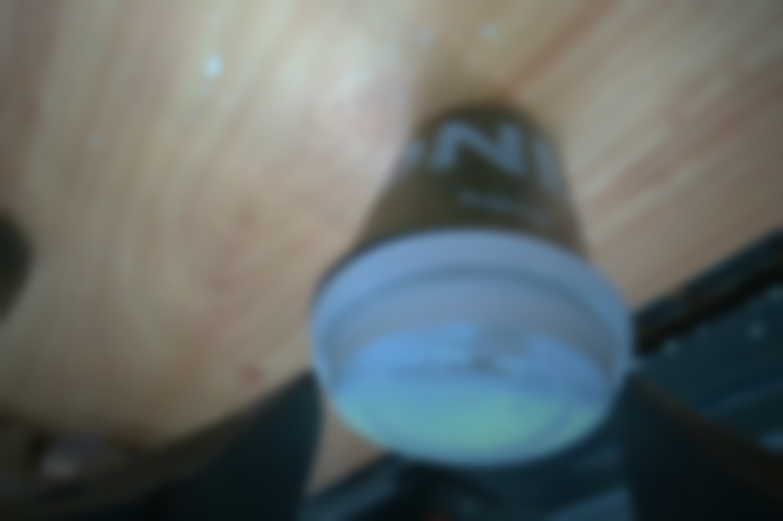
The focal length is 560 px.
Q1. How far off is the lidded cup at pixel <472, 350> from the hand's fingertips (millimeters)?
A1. 25 mm

